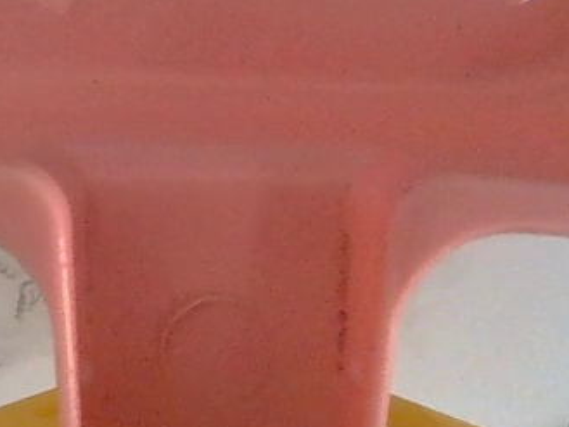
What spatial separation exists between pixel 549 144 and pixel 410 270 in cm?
2.1

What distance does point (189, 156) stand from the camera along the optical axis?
5.2 centimetres

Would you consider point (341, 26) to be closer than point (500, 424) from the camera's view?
Yes

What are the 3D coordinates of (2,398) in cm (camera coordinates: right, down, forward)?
(-5.3, 3.5, 12.2)

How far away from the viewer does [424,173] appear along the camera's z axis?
0.175ft

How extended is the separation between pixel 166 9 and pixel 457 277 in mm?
68

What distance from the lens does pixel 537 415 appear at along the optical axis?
0.457 ft

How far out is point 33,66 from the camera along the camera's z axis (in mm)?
79

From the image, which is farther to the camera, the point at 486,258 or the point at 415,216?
the point at 486,258

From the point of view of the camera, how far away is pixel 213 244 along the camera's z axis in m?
0.052

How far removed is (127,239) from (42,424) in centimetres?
3.4

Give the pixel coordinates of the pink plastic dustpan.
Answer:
[215,82]

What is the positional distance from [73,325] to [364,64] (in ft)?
0.166

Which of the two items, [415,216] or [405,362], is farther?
[405,362]

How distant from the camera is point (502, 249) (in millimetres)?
117

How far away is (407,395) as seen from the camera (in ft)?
0.435

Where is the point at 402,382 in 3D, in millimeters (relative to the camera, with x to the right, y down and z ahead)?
(22, 32, 131)

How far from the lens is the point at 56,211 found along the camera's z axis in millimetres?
49
